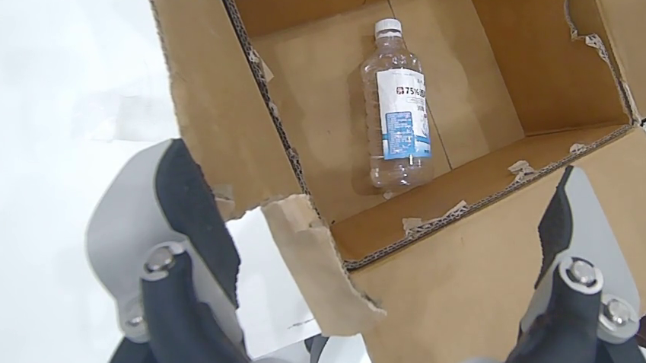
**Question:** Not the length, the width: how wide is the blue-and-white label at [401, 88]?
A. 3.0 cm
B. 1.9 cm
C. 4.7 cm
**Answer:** C. 4.7 cm

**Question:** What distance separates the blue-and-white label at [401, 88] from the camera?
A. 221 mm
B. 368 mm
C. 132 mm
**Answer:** B. 368 mm

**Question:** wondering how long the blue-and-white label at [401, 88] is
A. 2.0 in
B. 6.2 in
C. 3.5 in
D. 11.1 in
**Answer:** C. 3.5 in

